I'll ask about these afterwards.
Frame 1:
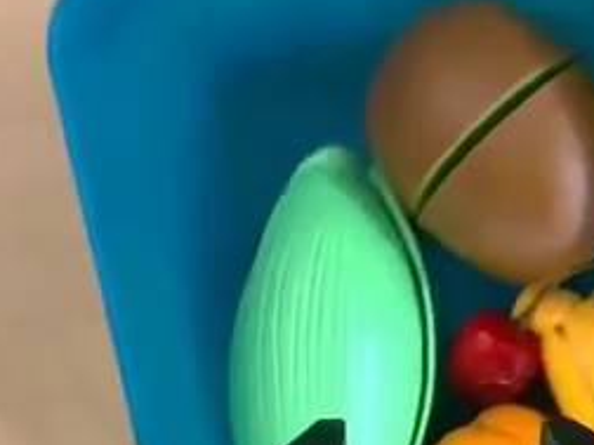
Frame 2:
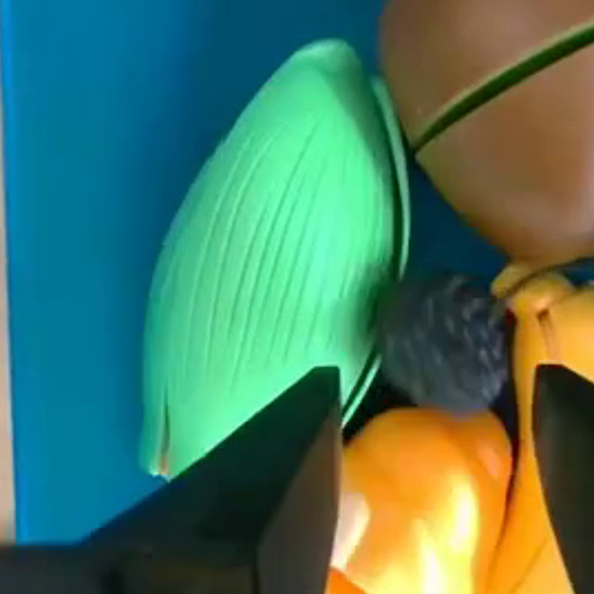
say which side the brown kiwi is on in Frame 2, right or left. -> Right
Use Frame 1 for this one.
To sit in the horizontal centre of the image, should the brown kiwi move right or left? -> Left
